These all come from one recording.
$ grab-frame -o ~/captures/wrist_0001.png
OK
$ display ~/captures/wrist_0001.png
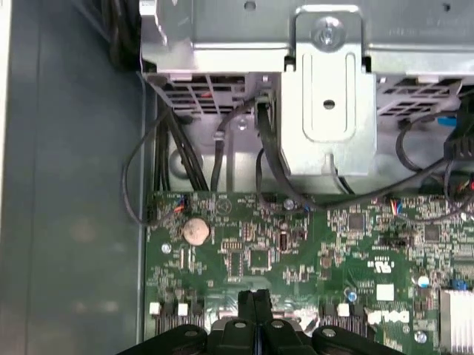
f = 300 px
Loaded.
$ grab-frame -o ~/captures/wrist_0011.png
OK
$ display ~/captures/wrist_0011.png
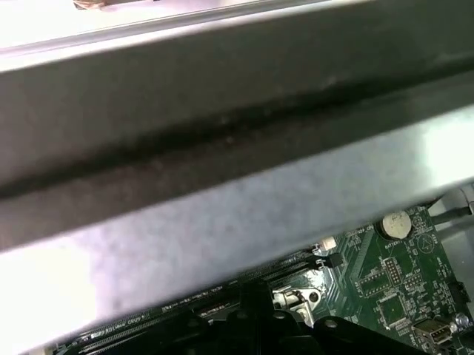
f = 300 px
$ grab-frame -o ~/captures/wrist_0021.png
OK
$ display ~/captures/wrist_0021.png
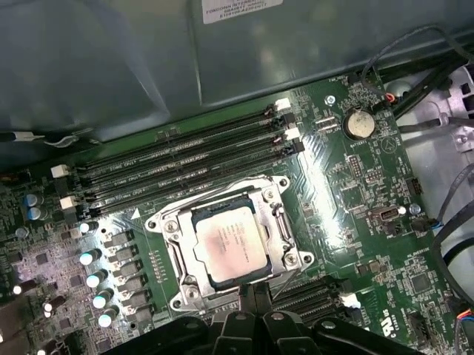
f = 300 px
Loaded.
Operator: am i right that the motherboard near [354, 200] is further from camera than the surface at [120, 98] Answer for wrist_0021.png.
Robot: Yes
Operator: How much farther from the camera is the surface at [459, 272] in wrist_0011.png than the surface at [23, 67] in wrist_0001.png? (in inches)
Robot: 4
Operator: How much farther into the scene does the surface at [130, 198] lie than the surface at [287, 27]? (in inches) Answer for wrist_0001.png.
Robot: 2
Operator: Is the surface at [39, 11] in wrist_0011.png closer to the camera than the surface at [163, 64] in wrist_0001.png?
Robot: No
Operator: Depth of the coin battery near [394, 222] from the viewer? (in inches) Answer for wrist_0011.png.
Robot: 7
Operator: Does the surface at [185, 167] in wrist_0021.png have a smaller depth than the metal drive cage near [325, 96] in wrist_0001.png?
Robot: No
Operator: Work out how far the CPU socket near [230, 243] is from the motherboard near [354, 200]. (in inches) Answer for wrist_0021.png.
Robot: 4
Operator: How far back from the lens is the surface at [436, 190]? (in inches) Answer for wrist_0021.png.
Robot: 9
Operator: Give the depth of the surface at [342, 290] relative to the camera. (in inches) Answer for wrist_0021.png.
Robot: 7
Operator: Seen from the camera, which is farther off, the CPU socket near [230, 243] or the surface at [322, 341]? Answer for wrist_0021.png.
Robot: CPU socket near [230, 243]
